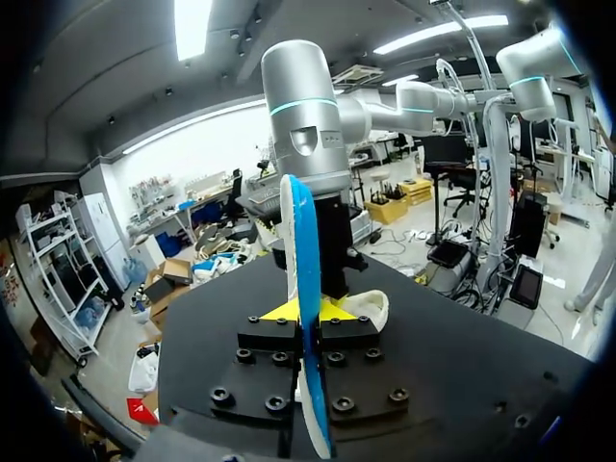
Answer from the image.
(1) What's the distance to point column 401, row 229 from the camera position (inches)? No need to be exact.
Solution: It's roughly 85 in from the lens.
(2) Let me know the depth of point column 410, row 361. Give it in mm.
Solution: 259 mm.
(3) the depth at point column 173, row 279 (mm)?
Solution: Point column 173, row 279 sits about 1116 mm away.
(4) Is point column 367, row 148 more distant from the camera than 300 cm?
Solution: Yes
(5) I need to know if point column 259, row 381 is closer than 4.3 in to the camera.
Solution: Yes
